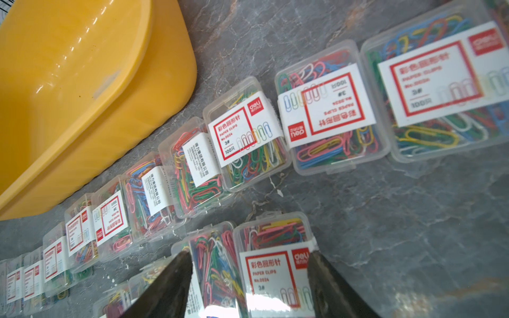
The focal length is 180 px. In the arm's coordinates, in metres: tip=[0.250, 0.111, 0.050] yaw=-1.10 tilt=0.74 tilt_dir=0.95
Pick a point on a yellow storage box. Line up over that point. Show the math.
Yellow storage box: pixel (98, 62)
Where the gripper would land: (262, 249)
Error right in the picture ≈ -0.249 m
Error up in the picture ≈ 0.202 m
Picture right, in the arm's axes = (cos(yaw), sin(yaw)) = (cos(-1.10), sin(-1.10)) = (0.454, -0.891)
Picture up, in the arm's axes = (-sin(yaw), cos(yaw)) = (0.891, 0.454)
Move = error right × picture right + error up × picture up = -0.249 × (0.454, -0.891) + 0.202 × (0.891, 0.454) = (0.067, 0.314) m
New position = tip + move = (0.250, 0.111) + (0.067, 0.314) = (0.317, 0.425) m
Length of the move = √(0.067² + 0.314²) = 0.321 m
Already lined up (within 0.02 m)? 0.321 ≥ 0.02, so no
